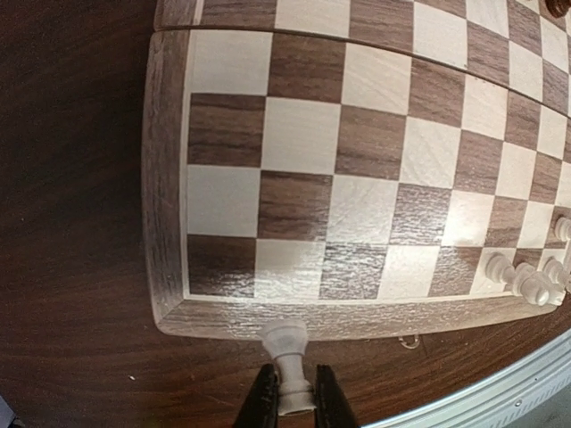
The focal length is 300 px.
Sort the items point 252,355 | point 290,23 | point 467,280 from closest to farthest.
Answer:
1. point 290,23
2. point 467,280
3. point 252,355

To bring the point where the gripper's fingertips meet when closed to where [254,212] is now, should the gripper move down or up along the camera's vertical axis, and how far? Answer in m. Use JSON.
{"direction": "up", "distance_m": 0.057}

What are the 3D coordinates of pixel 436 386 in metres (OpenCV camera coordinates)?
(0.120, 0.137, 0.207)

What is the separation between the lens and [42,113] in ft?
0.399

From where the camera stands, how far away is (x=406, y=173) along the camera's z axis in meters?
0.128

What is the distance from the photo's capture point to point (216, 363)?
17.5 cm

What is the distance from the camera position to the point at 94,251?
0.147 m

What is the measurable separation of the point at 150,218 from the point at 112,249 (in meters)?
0.051

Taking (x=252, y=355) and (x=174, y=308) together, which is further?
(x=252, y=355)

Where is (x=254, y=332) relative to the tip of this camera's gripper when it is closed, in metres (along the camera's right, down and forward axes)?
(-0.021, 0.002, 0.050)

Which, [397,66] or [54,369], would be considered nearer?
[397,66]

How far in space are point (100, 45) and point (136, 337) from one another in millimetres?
174

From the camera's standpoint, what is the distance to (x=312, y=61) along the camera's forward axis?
0.110 m

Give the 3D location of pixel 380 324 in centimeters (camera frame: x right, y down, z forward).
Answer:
(4.6, 5.4, 15.0)

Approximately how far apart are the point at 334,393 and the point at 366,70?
119 mm

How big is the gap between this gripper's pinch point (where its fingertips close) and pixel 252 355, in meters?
0.092

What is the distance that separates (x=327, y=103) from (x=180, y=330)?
12.7cm

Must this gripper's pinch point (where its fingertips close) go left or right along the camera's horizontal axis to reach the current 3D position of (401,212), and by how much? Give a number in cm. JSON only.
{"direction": "right", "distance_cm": 4.8}

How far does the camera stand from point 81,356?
0.544 feet

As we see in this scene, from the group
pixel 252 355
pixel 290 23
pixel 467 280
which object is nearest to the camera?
pixel 290 23

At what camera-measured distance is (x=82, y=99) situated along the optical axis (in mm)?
124

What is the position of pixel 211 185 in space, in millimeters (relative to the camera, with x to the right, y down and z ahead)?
(-34, -16, 120)

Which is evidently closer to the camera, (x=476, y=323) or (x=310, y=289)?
(x=310, y=289)

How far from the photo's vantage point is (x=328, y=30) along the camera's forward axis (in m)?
0.107

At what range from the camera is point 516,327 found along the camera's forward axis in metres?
0.202

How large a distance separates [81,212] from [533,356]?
402 mm

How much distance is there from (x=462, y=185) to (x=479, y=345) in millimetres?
153
